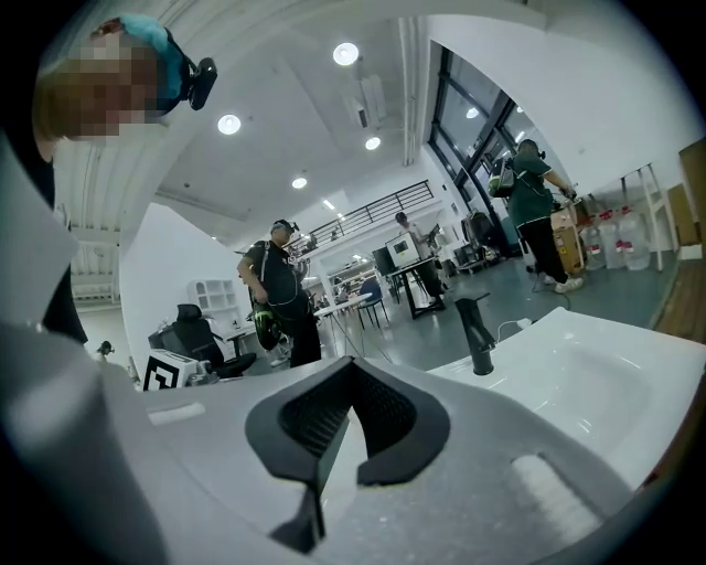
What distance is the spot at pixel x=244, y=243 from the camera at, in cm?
775.0 cm
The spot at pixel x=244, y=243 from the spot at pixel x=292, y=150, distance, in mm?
5565 mm
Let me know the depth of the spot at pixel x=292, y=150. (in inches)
173.2 in
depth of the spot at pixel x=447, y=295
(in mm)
2754 mm
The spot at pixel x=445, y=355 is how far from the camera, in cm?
110.5 cm
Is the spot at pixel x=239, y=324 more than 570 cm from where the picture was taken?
nope
